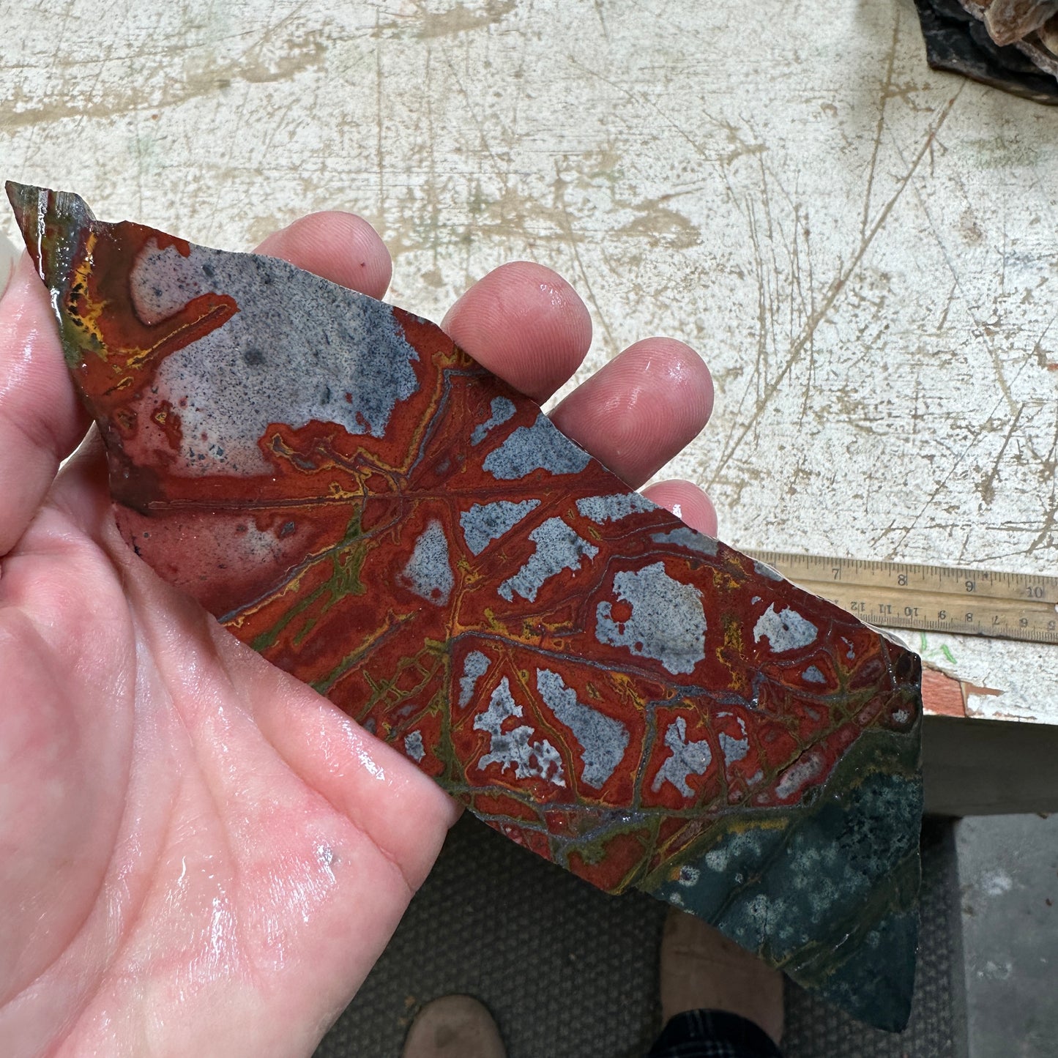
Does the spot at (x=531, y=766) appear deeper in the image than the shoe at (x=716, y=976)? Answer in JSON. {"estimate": false}
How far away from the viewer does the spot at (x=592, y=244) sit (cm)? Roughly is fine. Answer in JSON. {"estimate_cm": 114}
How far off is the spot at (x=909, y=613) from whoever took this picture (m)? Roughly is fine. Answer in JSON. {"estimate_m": 1.03}
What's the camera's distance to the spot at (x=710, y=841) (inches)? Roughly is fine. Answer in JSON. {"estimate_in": 32}
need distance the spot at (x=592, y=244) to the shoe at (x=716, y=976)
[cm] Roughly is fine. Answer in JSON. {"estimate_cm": 59}
